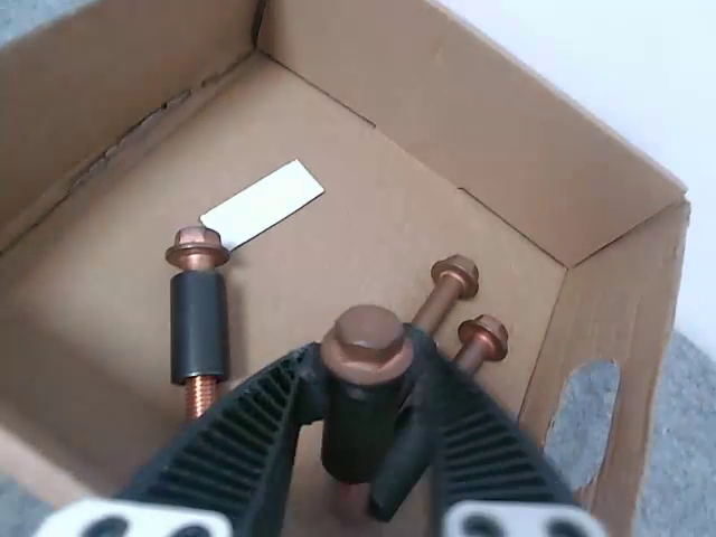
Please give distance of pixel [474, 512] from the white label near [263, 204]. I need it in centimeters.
14.7 cm
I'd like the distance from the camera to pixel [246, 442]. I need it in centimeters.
9.2 cm
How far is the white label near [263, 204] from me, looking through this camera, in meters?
0.196 m
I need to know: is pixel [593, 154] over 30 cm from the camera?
No
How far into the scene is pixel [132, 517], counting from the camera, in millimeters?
71 mm
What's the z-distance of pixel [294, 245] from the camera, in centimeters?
19.5 cm
